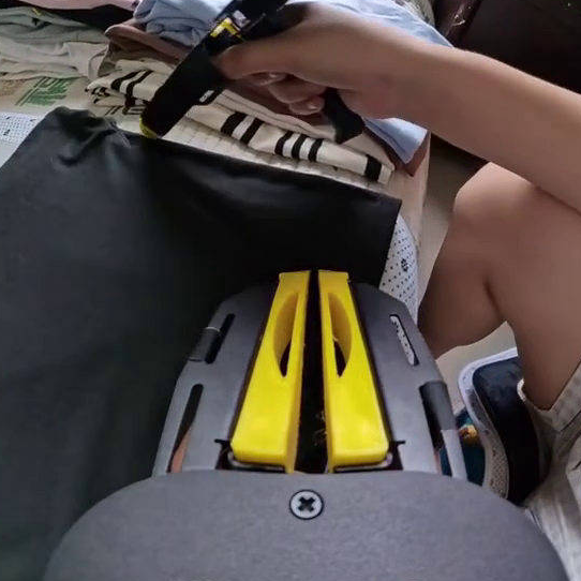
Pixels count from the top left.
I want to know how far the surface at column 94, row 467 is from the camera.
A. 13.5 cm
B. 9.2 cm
A
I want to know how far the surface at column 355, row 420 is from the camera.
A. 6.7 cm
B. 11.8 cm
A
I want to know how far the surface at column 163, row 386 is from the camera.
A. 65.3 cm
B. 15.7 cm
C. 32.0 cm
B
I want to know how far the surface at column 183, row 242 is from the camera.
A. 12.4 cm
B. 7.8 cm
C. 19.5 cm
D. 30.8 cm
C
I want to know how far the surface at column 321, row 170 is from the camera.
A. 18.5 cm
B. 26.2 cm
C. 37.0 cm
B
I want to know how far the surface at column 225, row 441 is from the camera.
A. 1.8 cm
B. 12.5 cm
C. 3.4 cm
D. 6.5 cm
D
